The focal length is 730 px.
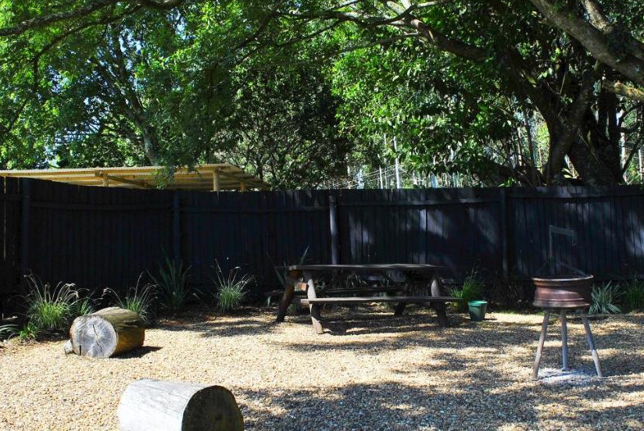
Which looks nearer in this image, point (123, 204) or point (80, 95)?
point (123, 204)

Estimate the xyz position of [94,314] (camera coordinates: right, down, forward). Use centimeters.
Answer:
(-229, 100, 739)

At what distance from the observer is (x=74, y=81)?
2184 centimetres

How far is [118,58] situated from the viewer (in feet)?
74.8

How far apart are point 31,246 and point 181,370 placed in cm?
370

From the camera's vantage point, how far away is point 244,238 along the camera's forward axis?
1215 centimetres

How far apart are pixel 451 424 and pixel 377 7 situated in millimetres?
10912

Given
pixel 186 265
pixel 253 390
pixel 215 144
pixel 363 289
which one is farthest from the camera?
pixel 215 144

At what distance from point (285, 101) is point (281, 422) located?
18.4 m

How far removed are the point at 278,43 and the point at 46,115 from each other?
11846 millimetres

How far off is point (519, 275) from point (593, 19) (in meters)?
4.15

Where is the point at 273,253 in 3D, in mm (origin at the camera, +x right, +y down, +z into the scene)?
(-800, 634, 12217)

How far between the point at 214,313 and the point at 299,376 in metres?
4.62

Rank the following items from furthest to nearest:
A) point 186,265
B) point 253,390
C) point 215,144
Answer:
point 215,144, point 186,265, point 253,390

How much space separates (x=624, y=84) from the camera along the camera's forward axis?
10010 mm

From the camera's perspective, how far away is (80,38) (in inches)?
416

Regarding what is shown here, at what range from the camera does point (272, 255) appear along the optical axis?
40.0 feet

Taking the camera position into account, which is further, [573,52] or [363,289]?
[573,52]

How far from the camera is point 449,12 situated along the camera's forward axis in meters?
12.1

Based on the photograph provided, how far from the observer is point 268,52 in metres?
12.6

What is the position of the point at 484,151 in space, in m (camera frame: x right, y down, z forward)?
(3.16, -1.23, 14.14)

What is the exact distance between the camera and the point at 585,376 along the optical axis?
20.8ft

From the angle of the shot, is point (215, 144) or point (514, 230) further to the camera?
point (215, 144)
